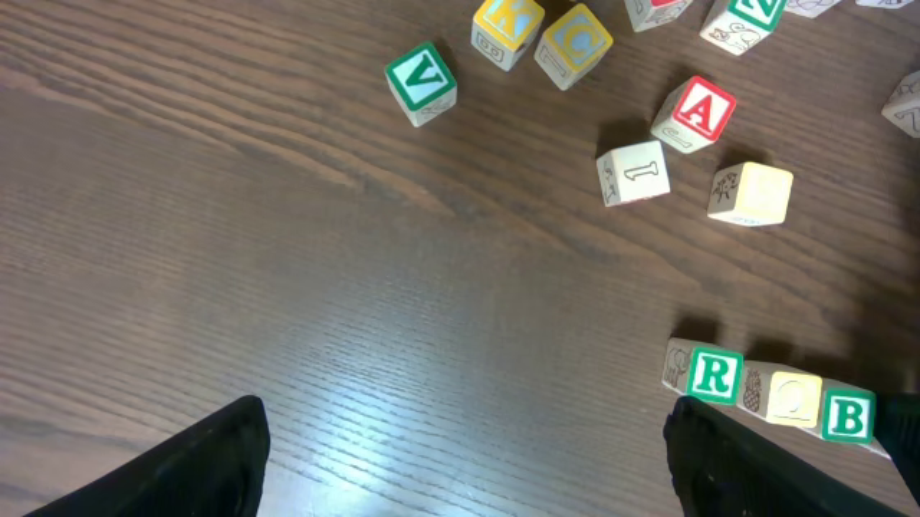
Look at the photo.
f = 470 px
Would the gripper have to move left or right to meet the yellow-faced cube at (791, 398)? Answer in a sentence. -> Aligning the TCP with the yellow-faced cube at (791, 398) requires a shift to the right.
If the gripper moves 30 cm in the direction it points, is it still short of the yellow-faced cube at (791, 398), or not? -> No.
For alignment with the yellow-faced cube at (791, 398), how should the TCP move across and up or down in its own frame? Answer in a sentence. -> Aligning the claw with the yellow-faced cube at (791, 398) in the end effector's frame takes 18.7 cm right and 11.5 cm down.
